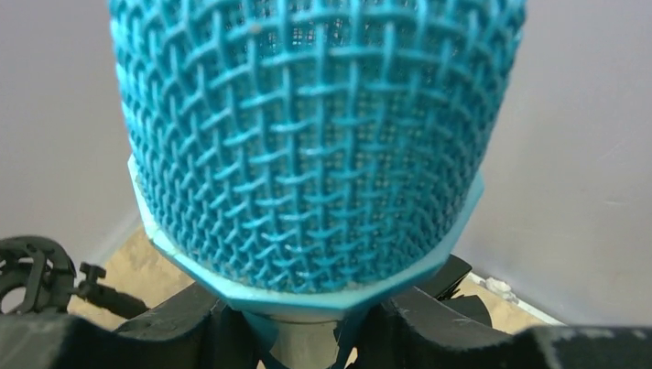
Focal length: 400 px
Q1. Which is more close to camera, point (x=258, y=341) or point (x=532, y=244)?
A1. The closer one is point (x=258, y=341).

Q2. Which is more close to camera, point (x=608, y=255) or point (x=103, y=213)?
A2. The closer one is point (x=608, y=255).

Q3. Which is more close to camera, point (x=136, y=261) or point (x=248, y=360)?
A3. The closer one is point (x=248, y=360).

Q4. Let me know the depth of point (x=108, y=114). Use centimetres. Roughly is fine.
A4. Estimated at 57cm.

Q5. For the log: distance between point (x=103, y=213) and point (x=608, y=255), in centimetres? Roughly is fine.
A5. approx 67cm

